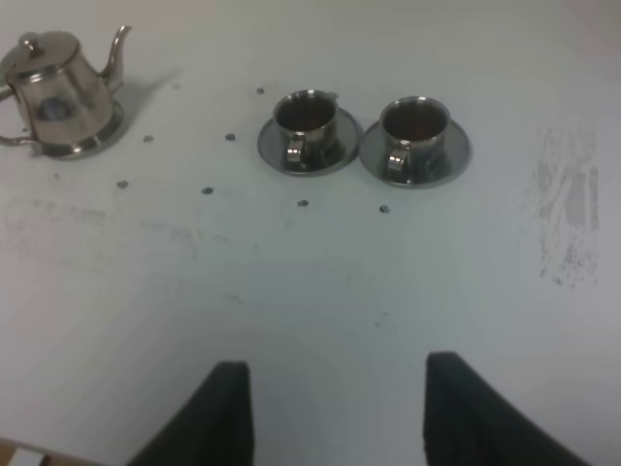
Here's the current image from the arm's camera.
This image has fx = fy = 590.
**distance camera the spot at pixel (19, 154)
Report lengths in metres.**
0.58 m.

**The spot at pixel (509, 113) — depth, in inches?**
21 in.

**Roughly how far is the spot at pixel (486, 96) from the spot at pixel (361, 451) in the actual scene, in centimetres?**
36 cm.

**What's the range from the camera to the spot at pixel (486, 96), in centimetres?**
56 cm.

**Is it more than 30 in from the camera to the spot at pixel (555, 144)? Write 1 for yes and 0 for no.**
0

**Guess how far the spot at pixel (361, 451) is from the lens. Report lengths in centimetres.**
36 cm.

